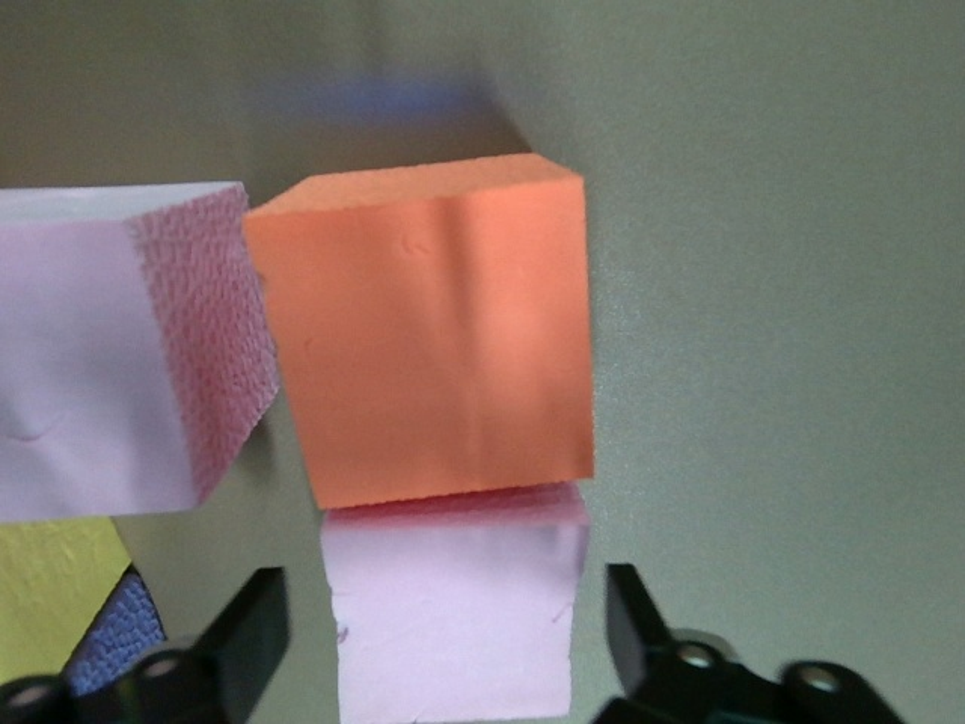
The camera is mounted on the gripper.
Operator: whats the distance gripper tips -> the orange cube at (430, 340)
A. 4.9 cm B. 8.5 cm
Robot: B
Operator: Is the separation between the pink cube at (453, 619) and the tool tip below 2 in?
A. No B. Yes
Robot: B
